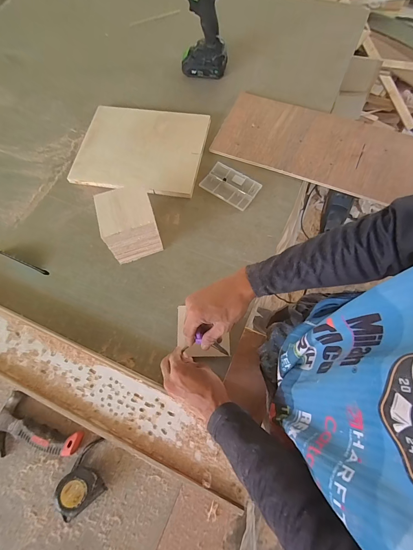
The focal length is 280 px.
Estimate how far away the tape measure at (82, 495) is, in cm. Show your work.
Endpoints: (57, 508), (97, 473)
Actual size ≈ 8.7 cm
Size in pixels = sqrt((97 - 57)^2 + (508 - 473)^2) = 53 px
Distance = focal length * actual size / size in pixels = 280 * 8.7 / 53 = 46.0 cm
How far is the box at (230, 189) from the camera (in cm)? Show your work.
Endpoints: (208, 173), (254, 199)
Actual size ≈ 12.7 cm
Size in pixels = sqrt((254 - 208)^2 + (199 - 173)^2) = 53 px
Distance = focal length * actual size / size in pixels = 280 * 12.7 / 53 = 67.1 cm
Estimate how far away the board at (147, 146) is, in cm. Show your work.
Endpoints: (81, 143), (202, 158)
Actual size ≈ 31.6 cm
Size in pixels = sqrt((202 - 81)^2 + (158 - 143)^2) = 122 px
Distance = focal length * actual size / size in pixels = 280 * 31.6 / 122 = 72.5 cm
